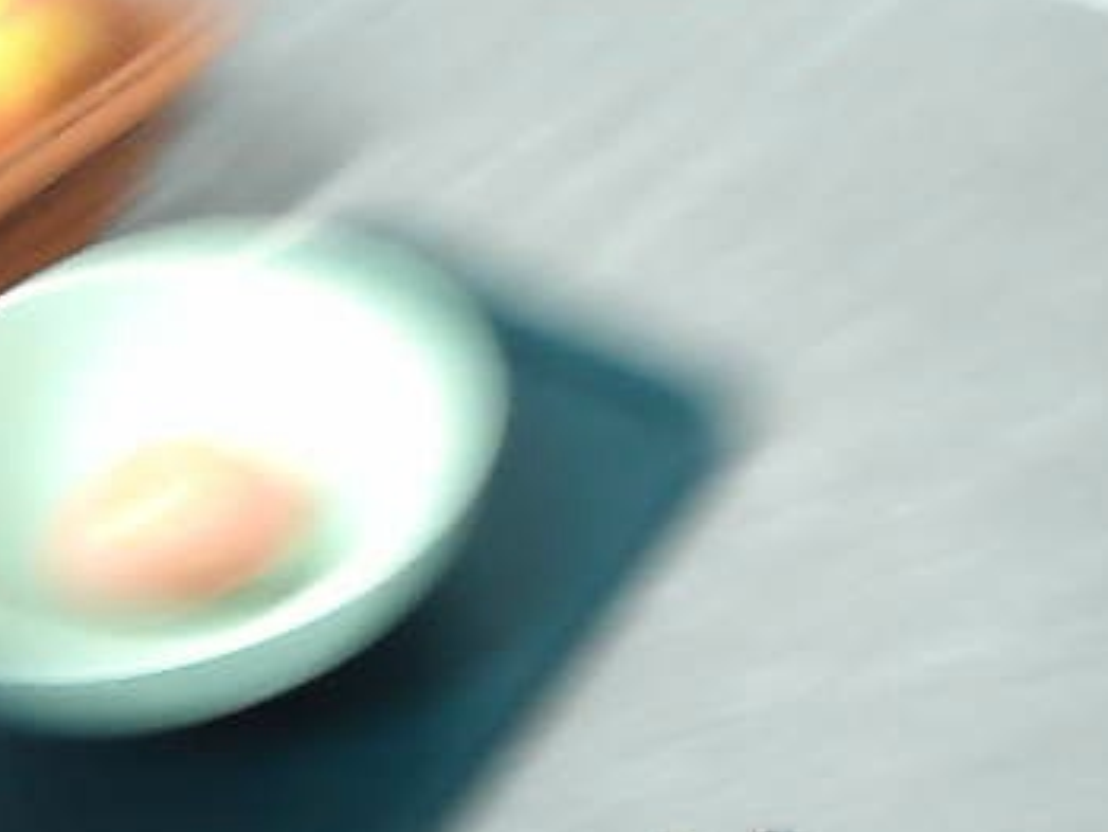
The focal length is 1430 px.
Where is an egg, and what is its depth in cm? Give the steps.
Location: (182, 519)
Endpoints: (52, 522), (306, 522)
Size in the image = 306 - 52 = 254 px
True size ≈ 6.2 cm
Depth = focal length * true size / size in the image = 1430 * 6.2 / 254 = 34.9 cm
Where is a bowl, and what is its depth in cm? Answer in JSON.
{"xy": [319, 350], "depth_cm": 37.5}
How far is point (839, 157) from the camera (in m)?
0.551
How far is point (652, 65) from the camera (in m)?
0.580
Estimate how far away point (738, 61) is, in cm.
58.8
